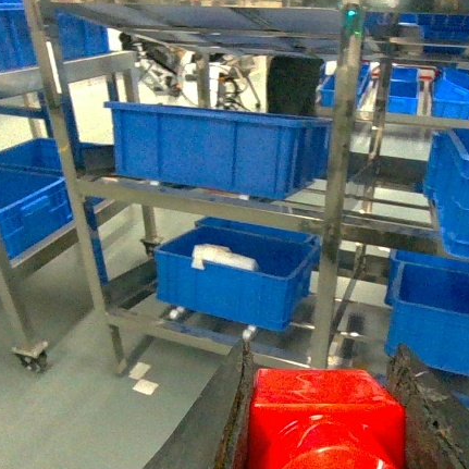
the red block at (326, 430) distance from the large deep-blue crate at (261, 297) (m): 1.13
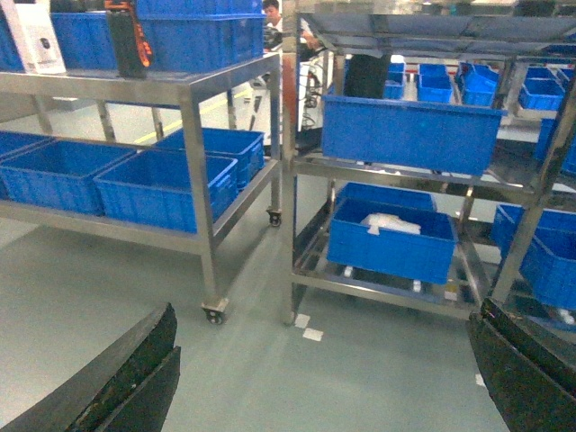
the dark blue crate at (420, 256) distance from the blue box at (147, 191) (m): 0.96
